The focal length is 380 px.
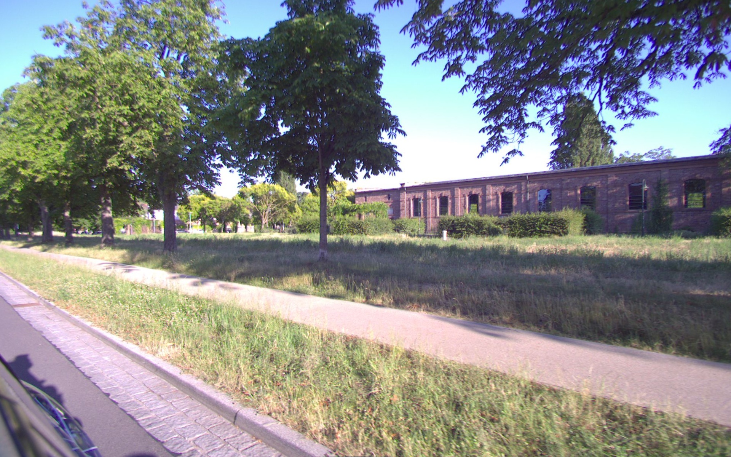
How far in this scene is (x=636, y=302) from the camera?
5434 mm

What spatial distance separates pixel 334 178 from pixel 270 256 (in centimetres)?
476

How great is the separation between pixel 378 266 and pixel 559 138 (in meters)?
5.48

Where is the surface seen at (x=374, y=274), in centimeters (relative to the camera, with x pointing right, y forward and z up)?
(33, 893, -107)

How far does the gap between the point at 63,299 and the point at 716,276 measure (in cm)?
1413

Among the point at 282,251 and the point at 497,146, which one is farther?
the point at 282,251

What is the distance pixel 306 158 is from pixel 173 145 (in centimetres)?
803

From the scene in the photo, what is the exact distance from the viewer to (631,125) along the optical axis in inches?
393

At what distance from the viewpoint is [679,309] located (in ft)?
16.6

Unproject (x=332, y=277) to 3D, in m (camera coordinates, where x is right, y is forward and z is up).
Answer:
(-0.67, 9.24, -1.18)

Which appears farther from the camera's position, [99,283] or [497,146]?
[99,283]

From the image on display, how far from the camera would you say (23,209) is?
1695 inches

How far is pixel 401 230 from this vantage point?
4643 centimetres

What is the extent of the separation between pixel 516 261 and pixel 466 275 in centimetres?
528

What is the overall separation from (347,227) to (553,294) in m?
36.6

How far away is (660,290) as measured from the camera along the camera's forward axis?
6.10m

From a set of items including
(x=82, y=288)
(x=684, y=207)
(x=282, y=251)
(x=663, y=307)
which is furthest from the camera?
(x=684, y=207)

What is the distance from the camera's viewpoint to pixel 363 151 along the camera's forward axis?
28.9 ft

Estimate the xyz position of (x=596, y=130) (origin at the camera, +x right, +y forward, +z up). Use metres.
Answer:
(6.13, 9.83, 2.42)

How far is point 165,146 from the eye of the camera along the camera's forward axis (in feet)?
46.9

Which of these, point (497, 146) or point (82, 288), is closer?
point (497, 146)

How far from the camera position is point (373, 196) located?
194 feet

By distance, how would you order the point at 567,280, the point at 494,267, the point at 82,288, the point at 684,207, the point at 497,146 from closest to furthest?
the point at 567,280, the point at 497,146, the point at 82,288, the point at 494,267, the point at 684,207
